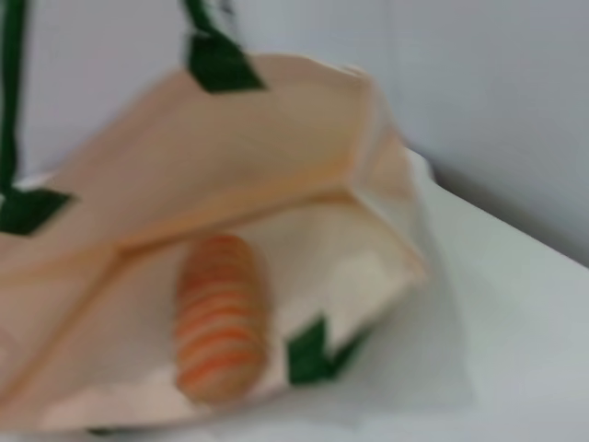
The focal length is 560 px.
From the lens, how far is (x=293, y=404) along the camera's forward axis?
1.211 ft

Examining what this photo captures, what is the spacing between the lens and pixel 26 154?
749 mm

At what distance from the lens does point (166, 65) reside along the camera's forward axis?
80.2cm

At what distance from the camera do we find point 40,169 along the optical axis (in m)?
0.769

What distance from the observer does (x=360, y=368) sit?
14.85 inches

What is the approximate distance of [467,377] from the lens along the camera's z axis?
0.350 metres

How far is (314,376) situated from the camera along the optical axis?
0.345 metres

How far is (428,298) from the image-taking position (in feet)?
1.325

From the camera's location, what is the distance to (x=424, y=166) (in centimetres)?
53.7
